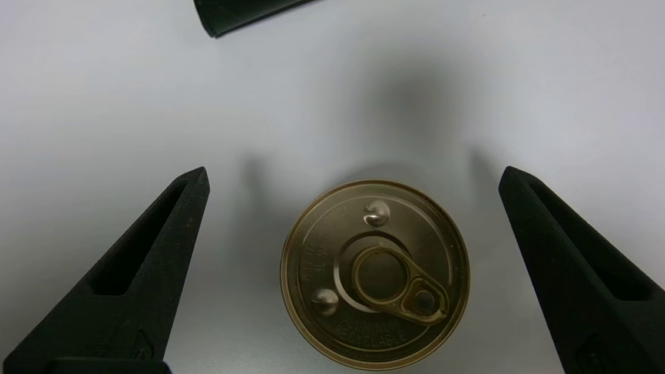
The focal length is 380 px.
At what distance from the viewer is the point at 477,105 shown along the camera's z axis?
18.6 cm

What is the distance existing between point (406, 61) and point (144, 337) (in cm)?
16.4

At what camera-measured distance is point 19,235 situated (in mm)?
170

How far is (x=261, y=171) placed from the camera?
177 millimetres

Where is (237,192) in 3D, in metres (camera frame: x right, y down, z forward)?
(-0.044, 0.002, 0.175)

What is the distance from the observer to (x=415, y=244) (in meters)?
0.140

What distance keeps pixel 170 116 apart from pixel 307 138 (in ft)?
0.217

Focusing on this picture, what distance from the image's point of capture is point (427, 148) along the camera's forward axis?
182 millimetres

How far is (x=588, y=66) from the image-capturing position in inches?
7.57

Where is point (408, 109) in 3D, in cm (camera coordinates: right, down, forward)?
(3.6, -3.7, 18.5)

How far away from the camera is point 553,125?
7.34 inches

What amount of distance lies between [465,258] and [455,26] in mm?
119

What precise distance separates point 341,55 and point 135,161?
0.111 meters

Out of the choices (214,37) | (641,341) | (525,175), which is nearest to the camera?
(641,341)

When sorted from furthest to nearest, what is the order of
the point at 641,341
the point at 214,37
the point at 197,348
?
the point at 214,37 > the point at 197,348 > the point at 641,341

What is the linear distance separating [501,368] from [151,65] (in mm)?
214

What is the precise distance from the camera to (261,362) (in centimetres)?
16.3

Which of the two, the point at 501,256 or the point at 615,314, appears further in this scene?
the point at 501,256

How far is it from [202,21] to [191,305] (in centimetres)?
12.7

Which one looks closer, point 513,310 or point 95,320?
point 95,320

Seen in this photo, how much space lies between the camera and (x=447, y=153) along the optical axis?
0.182 m

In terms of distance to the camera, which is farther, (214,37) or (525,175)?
(214,37)

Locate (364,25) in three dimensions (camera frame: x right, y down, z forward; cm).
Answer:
(1.6, -8.0, 19.1)
